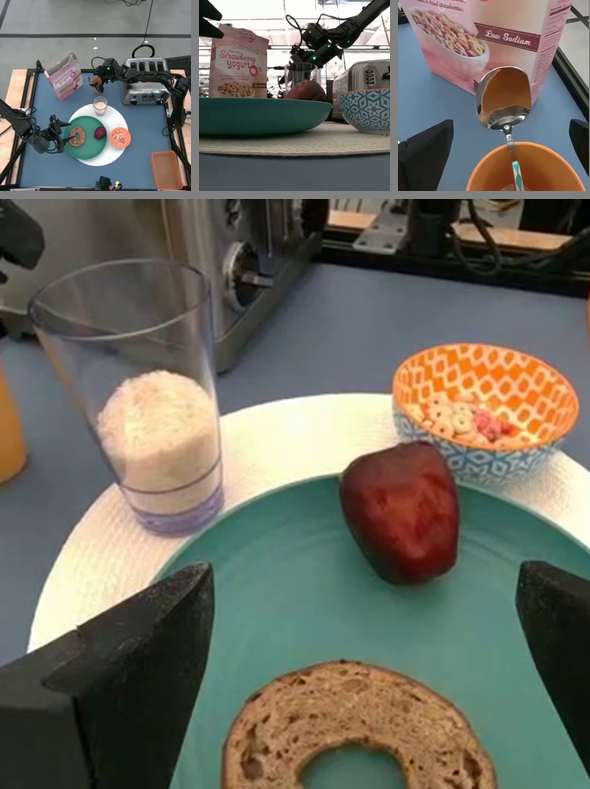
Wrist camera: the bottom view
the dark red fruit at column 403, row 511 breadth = 5.7 centimetres.
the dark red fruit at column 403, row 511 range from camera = 26.5 centimetres.
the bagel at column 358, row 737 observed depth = 22.5 centimetres.
